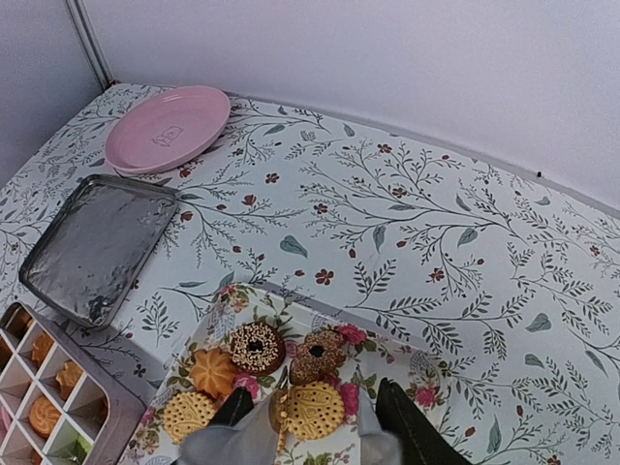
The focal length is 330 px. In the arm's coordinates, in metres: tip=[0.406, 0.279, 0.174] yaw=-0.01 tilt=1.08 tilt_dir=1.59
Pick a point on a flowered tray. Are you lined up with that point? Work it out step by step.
Flowered tray: at (380, 357)
Where the gripper would land, going straight down: (327, 424)
Error right in the image ≈ 0.044 m
Error up in the image ≈ 0.053 m
Image right, in the arm's axes = (cos(yaw), sin(yaw)) = (cos(-0.01), sin(-0.01)) = (1.000, -0.010)
Image up, in the arm's axes = (-sin(yaw), cos(yaw)) = (0.010, 1.000)
Move = error right * image right + error up * image up = 0.044 * (1.000, -0.010) + 0.053 * (0.010, 1.000) = (0.045, 0.053) m
Target = tip + move = (0.406, 0.279) + (0.045, 0.053) = (0.451, 0.332) m
Length of the move = sqrt(0.045^2 + 0.053^2) = 0.070 m
Lined up (within 0.02 m)? 0.070 >= 0.02, so no
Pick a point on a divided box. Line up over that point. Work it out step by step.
Divided box: at (98, 443)
Where the gripper would land, going straight down: (327, 424)
Error right in the image ≈ -0.162 m
Error up in the image ≈ -0.033 m
Image right, in the arm's axes = (cos(yaw), sin(yaw)) = (cos(-0.01), sin(-0.01)) = (1.000, -0.010)
Image up, in the arm's axes = (-sin(yaw), cos(yaw)) = (0.010, 1.000)
Move = error right * image right + error up * image up = -0.162 * (1.000, -0.010) + (-0.033) * (0.010, 1.000) = (-0.162, -0.031) m
Target = tip + move = (0.406, 0.279) + (-0.162, -0.031) = (0.244, 0.248) m
Length of the move = sqrt((-0.162)^2 + (-0.031)^2) = 0.165 m
Lined up to begin with (within 0.02 m)? 0.165 >= 0.02, so no
